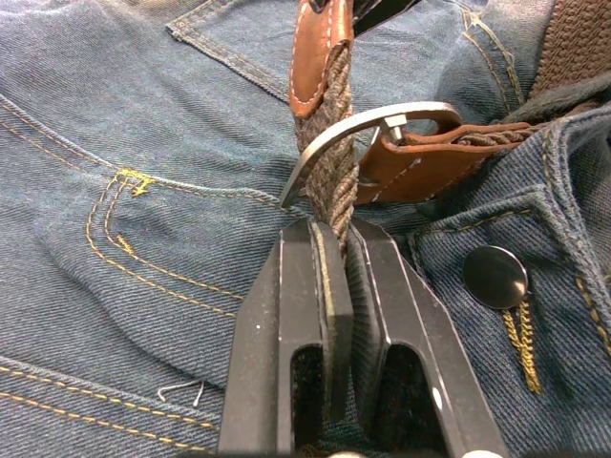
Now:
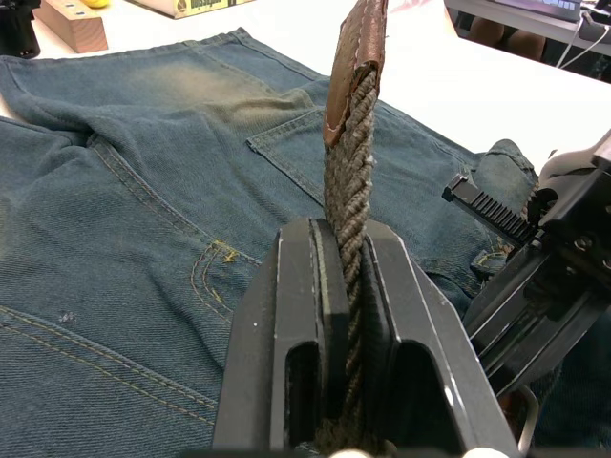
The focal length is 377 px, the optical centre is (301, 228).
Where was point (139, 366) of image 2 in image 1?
[23, 365]
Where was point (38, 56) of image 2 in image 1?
out of view
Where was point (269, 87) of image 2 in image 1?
out of view
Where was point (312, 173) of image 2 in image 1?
[261, 56]
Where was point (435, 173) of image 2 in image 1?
[431, 27]
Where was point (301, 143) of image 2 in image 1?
[243, 20]
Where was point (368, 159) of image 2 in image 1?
moved
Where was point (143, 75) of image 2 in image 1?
out of view
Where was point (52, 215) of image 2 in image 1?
out of view
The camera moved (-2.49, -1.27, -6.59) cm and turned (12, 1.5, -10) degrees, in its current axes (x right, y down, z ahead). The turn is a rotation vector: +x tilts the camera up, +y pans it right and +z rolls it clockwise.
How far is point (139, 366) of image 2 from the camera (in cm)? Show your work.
Match in image 1: (23, 365)
Lens distortion: small
Without the rotation = (23, 365) rotated by (-12, -1.5, 10) degrees = (-49, 407)
Disparity in x = -49 − 139 = -188 px
Pixels from centre = -49 − 301 = -350 px
Depth = (focal length × move right − pixels from centre × move ahead) ÷ disparity = (377 × (-2.49) − (-350) × (-6.59)) ÷ (-188) = (-938.73 − 2306.5) ÷ (-188) = -3245.23 ÷ (-188) = 17.3 cm
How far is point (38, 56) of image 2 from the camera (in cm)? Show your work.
Match in image 1: out of view, so can't triangulate
Depth by eye ≈ 41.2 cm
